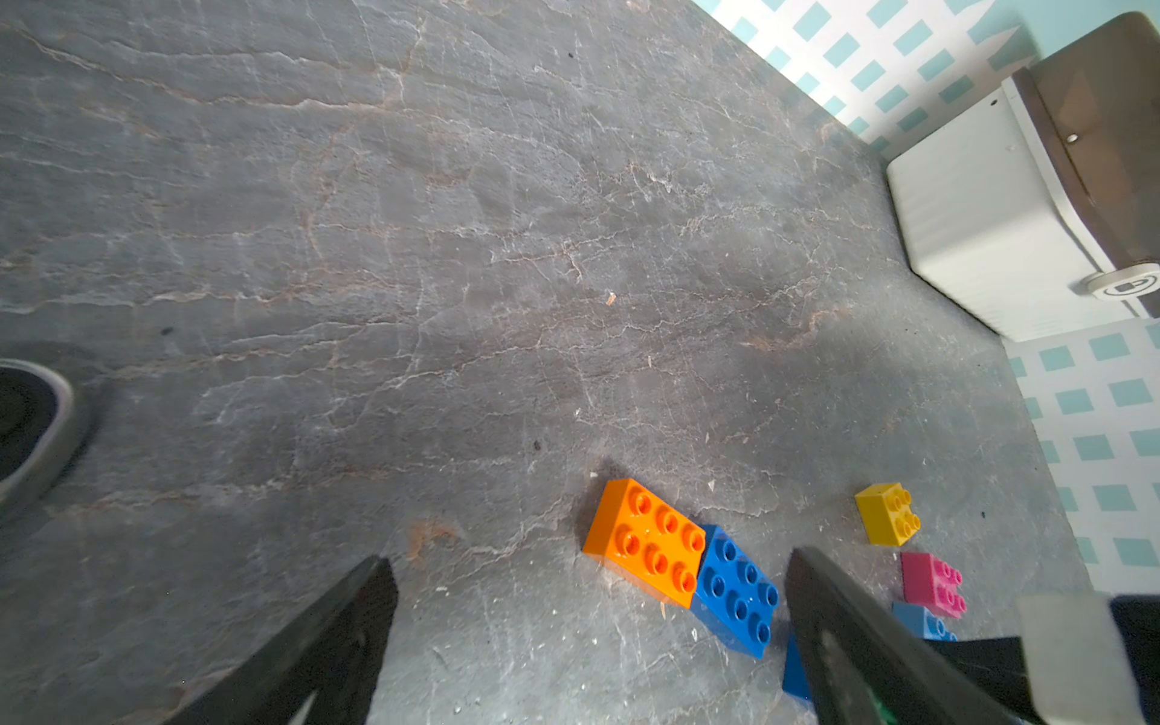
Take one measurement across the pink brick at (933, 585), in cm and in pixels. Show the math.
True size ≈ 4.1 cm
Edges: (903, 585), (960, 585)
Apparent size = 960 − 903 = 57 px
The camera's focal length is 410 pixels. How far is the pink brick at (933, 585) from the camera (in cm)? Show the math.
Distance = focal length × true size ÷ apparent size = 410 × 4.1 ÷ 57 = 29.5 cm
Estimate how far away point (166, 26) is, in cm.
15.2
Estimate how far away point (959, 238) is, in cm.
44.5
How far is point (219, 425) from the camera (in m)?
0.127
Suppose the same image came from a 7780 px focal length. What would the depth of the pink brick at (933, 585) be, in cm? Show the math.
Distance = focal length × true size ÷ apparent size = 7780 × 4.1 ÷ 57 = 559.6 cm
